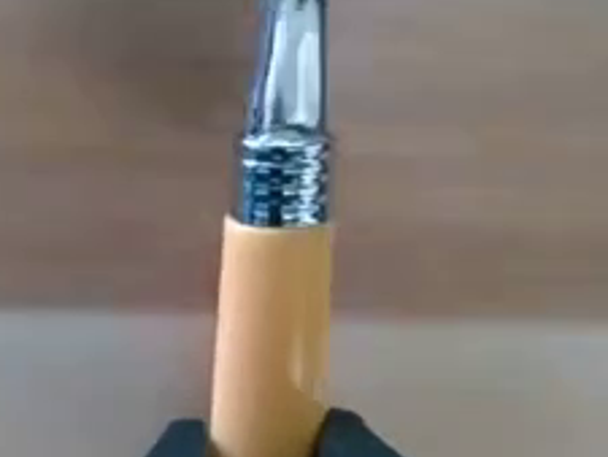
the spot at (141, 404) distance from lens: 0.111 meters
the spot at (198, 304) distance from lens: 0.109 meters
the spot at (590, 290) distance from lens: 0.122 meters
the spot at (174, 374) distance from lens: 0.111 meters
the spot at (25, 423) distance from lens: 0.107 meters
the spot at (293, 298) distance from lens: 0.096 meters
